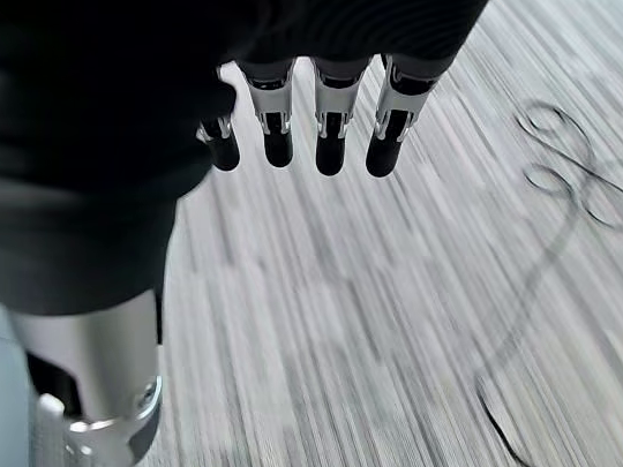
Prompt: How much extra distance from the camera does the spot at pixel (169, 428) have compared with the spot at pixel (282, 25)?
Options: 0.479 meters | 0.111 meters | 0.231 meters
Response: 0.479 meters

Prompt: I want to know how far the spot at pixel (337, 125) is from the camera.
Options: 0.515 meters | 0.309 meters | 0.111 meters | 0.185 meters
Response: 0.185 meters

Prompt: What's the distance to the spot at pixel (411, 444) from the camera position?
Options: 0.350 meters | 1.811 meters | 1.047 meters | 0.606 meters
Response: 0.606 meters

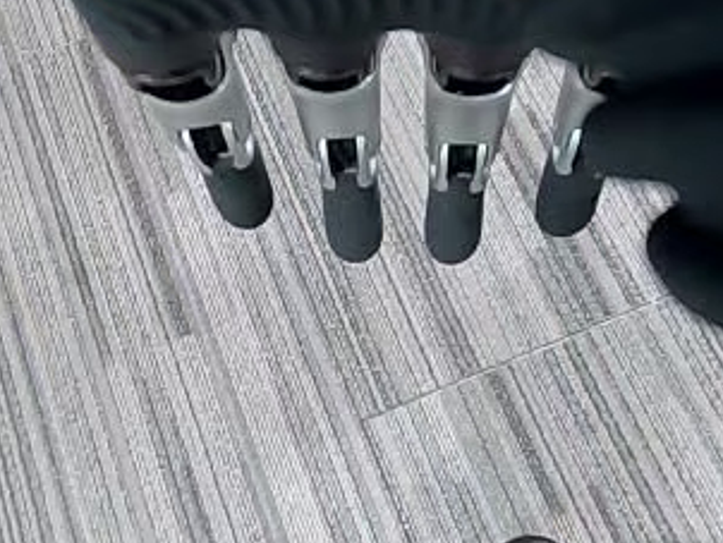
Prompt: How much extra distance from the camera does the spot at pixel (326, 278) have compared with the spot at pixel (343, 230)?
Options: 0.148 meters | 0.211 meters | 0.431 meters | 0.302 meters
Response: 0.431 meters

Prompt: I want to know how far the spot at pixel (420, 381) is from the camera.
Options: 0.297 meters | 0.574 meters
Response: 0.574 meters

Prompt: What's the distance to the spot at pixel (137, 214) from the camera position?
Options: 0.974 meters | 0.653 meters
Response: 0.653 meters

